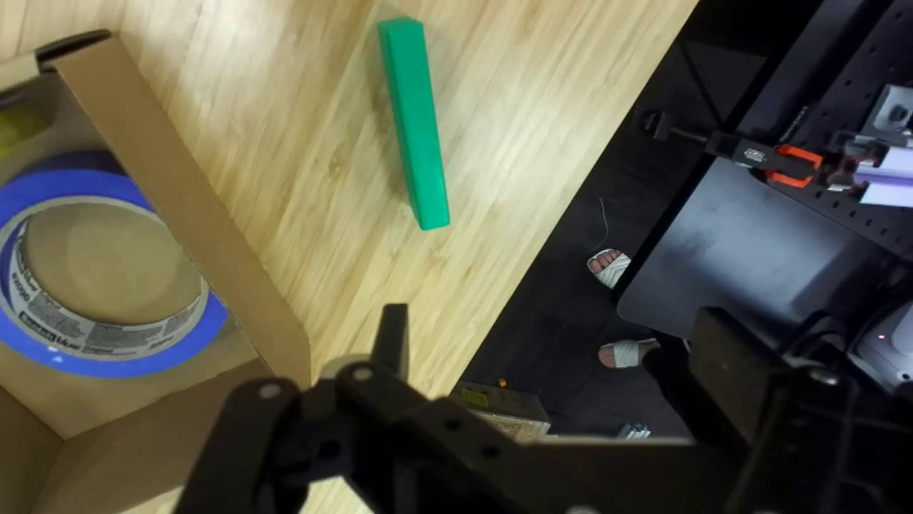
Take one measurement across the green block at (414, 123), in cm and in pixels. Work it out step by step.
Real size ≈ 1.7 cm
Edge pixels: (396, 127), (435, 120)
Size in the image = √((435 − 396)² + (127 − 120)²) = 40 px
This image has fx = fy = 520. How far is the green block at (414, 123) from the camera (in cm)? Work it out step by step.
Depth = focal length × real size ÷ size in the image = 520 × 1.7 ÷ 40 = 22.1 cm
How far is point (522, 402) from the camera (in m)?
1.520
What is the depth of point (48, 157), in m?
0.219
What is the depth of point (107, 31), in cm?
20.2
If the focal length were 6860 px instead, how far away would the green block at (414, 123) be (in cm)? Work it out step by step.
Depth = focal length × real size ÷ size in the image = 6860 × 1.7 ÷ 40 = 291.6 cm
